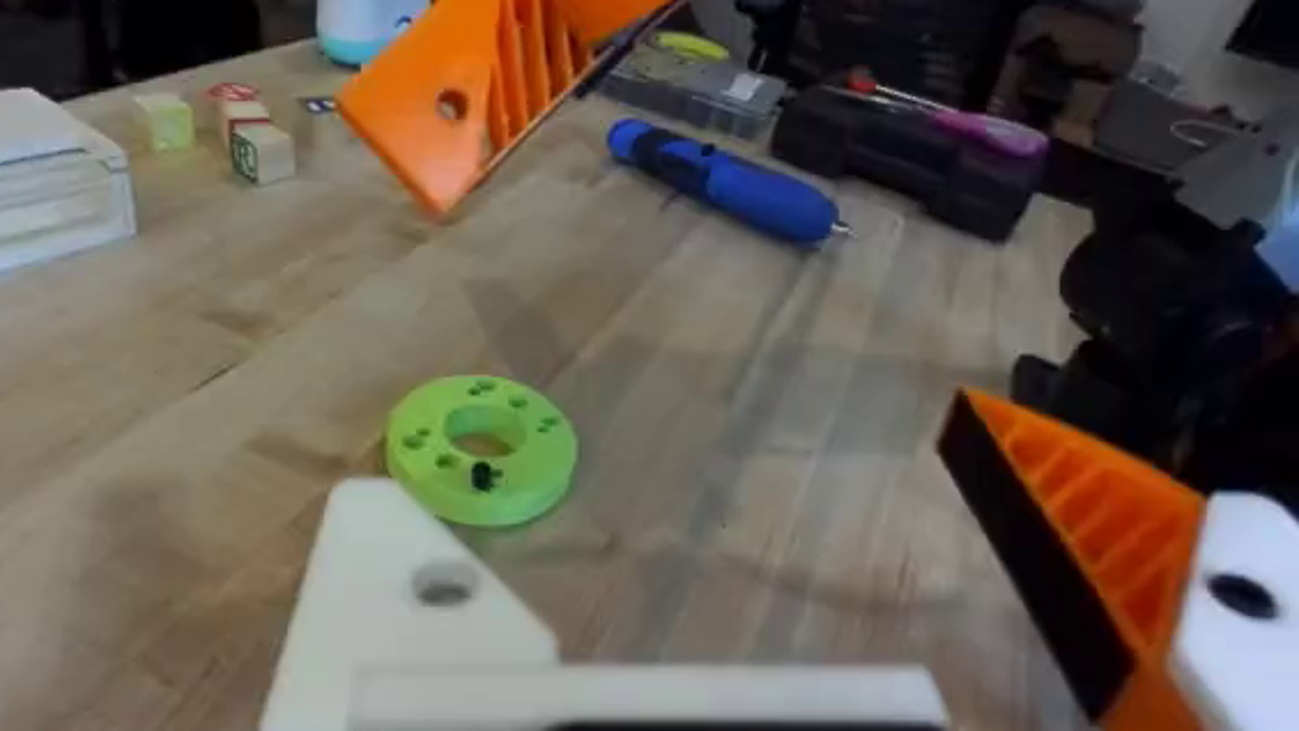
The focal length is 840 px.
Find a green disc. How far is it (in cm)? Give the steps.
Location: (479, 437)
Edge pixels: (387, 451), (575, 451)
Size in pixels = 575 − 387 = 188 px
Actual size ≈ 8.6 cm
Distance from the camera = focal length × actual size / size in pixels = 840 × 8.6 / 188 = 38.4 cm
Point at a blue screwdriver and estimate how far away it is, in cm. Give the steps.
Location: (755, 194)
Edge pixels: (608, 140), (849, 231)
Size in pixels = √((849 − 608)² + (231 − 140)²) = 258 px
Actual size ≈ 21.5 cm
Distance from the camera = focal length × actual size / size in pixels = 840 × 21.5 / 258 = 70.0 cm
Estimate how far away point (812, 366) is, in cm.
52.3
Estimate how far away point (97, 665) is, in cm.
28.6
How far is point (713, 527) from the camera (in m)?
0.394
